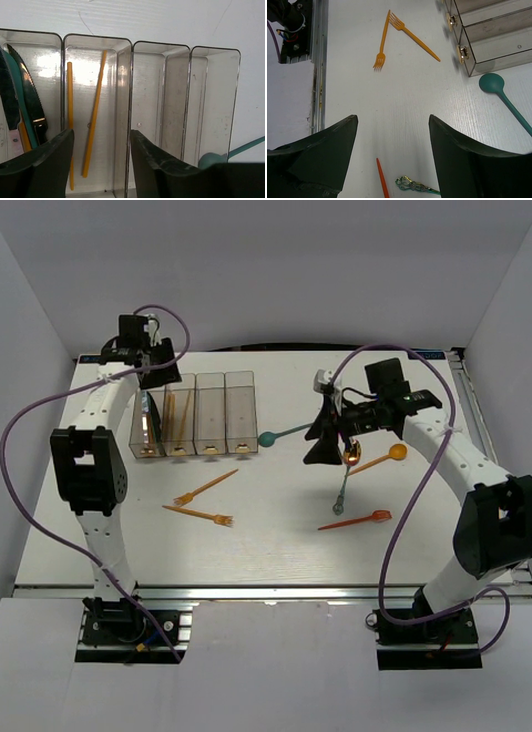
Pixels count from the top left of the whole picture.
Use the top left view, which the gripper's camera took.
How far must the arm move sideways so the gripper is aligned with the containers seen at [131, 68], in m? My estimate is 0.032 meters to the right.
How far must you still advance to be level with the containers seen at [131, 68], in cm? I'd say 9.8 centimeters.
